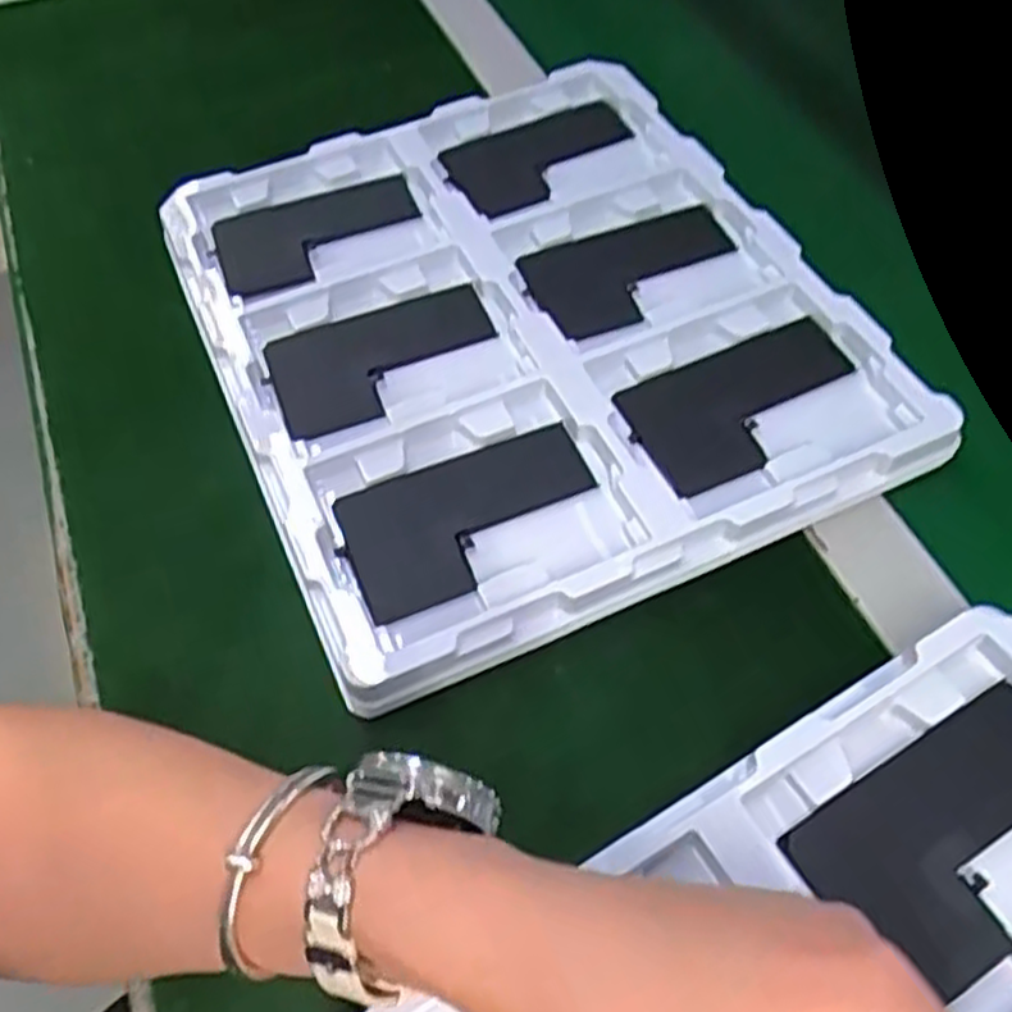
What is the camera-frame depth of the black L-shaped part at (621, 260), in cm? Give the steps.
Edge pixels: (535, 302), (733, 245)
True span across the view ≈ 10.1 cm
Span in pixels = √((733 - 535)² + (302 - 245)²) = 206 px
Focal length ≈ 940 px
Distance from the camera = focal length · true span / span in pixels = 940 · 10.1 / 206 = 46.1 cm
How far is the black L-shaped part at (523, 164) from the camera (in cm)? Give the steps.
Edge pixels: (457, 188), (628, 128)
True span across the view ≈ 9.9 cm
Span in pixels = √((628 - 457)² + (188 - 128)²) = 181 px
Distance from the camera = focal length · true span / span in pixels = 940 · 9.9 / 181 = 51.4 cm
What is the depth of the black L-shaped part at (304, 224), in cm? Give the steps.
Edge pixels: (220, 263), (417, 207)
True span across the view ≈ 10.5 cm
Span in pixels = √((417 - 220)² + (263 - 207)²) = 205 px
Distance from the camera = focal length · true span / span in pixels = 940 · 10.5 / 205 = 48.1 cm
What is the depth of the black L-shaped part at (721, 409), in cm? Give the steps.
Edge pixels: (645, 452), (853, 364)
True span across the view ≈ 9.9 cm
Span in pixels = √((853 - 645)² + (452 - 364)²) = 226 px
Distance from the camera = focal length · true span / span in pixels = 940 · 9.9 / 226 = 41.2 cm
